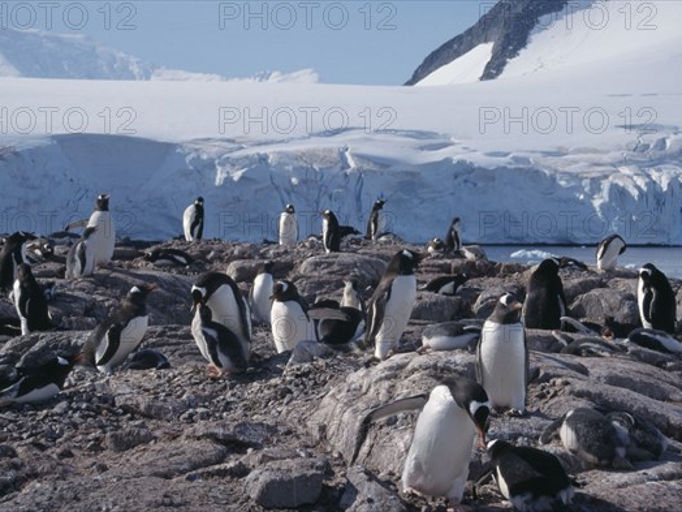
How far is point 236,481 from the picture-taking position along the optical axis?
15.6 feet

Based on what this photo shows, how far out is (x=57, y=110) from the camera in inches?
1630

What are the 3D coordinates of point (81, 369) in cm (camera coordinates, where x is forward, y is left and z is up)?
(742, 173, -76)

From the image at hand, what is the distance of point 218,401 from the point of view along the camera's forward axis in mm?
6124

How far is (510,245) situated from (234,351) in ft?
96.0

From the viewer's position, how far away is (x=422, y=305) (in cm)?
1139

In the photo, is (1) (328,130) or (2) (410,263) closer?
(2) (410,263)

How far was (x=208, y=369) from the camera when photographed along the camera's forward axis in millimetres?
6668

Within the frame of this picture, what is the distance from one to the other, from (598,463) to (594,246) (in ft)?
101

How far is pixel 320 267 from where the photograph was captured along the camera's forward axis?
13.1m

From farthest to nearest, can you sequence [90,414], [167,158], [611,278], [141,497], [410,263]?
[167,158]
[611,278]
[410,263]
[90,414]
[141,497]

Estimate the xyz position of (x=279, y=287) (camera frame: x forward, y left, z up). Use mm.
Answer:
(8213, 457, -231)

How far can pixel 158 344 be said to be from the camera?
28.4 ft

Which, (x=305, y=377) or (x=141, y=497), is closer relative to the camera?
(x=141, y=497)

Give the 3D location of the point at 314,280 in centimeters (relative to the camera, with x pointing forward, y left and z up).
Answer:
(1260, 30, -28)

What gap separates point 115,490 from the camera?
179 inches

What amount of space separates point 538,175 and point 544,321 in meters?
23.7

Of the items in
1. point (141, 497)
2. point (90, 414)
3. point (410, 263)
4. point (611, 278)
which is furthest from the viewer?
point (611, 278)

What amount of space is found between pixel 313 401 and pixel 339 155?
28.0 m

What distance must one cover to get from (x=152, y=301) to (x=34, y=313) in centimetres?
189

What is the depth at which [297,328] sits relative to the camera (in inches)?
323

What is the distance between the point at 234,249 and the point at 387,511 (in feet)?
36.6

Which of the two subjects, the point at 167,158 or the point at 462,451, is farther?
the point at 167,158
